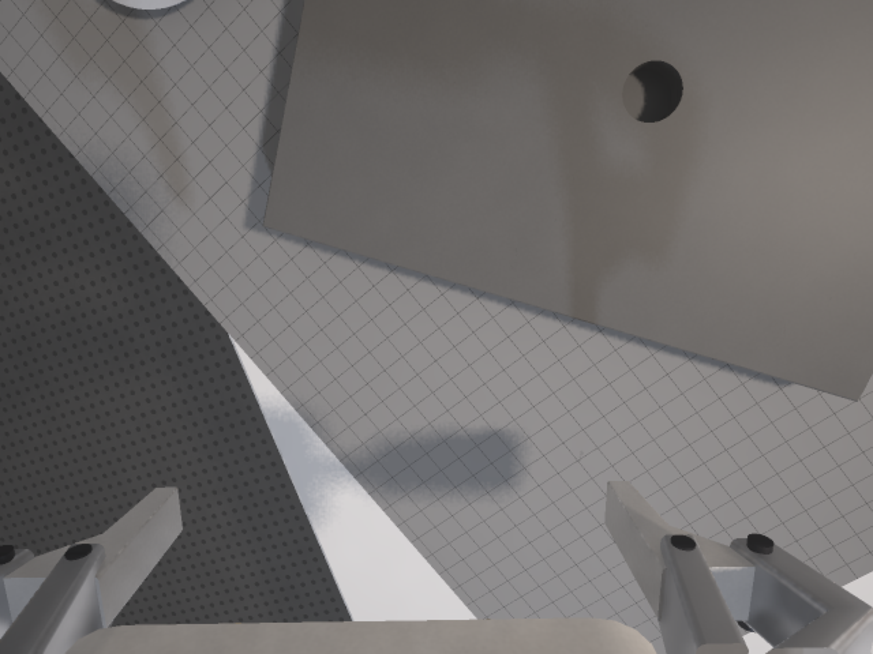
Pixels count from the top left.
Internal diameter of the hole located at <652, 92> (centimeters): 1.5 cm
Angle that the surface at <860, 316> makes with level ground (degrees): 0°
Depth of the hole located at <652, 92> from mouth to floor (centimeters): 1.1 cm
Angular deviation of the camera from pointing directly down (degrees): 16°
